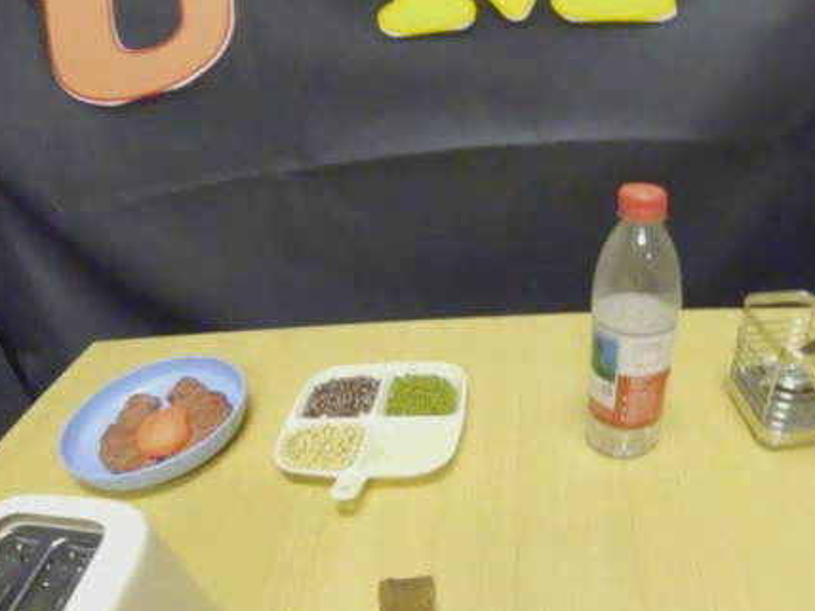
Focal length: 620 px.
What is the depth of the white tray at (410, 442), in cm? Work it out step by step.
Real span: about 16.4 cm
Opposite edges: (278, 433), (461, 433)
Apparent span = 461 - 278 = 183 px
Depth = focal length * real span / apparent span = 620 * 16.4 / 183 = 55.6 cm
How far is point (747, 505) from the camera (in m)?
0.41
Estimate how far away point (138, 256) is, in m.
0.79
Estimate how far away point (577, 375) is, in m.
0.59
